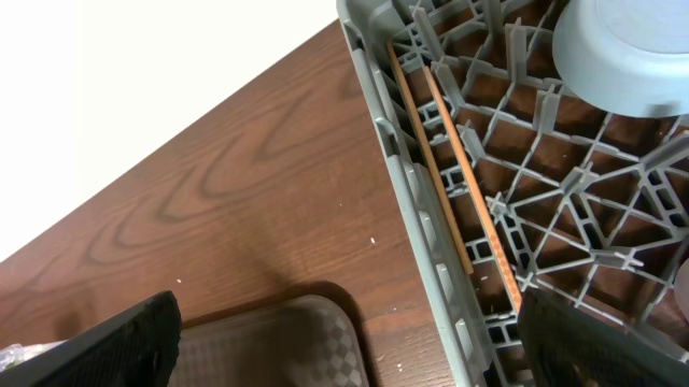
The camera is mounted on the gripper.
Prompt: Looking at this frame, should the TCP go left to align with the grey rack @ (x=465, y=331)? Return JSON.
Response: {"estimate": false}

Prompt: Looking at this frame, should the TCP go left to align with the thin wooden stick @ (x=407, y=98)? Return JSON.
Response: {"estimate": false}

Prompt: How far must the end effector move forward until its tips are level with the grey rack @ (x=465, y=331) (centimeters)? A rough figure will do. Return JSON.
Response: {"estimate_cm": 10}

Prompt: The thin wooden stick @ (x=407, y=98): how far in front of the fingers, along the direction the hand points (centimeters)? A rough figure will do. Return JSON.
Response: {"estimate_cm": 27}

